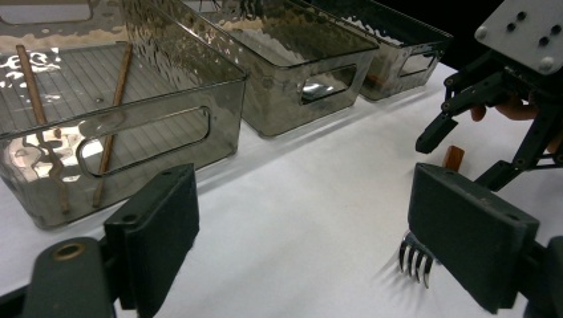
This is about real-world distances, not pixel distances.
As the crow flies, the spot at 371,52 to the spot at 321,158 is 5.1 inches.
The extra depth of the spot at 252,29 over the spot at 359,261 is 10.9 inches.
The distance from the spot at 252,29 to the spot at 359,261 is 16.3 inches.
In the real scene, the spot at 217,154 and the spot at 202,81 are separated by 2.9 inches, point to point.
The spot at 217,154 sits 9.5 inches from the camera.
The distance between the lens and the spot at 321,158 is 11.0 inches.
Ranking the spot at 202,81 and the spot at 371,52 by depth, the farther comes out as the spot at 371,52.
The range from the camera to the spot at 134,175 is 7.6 inches.
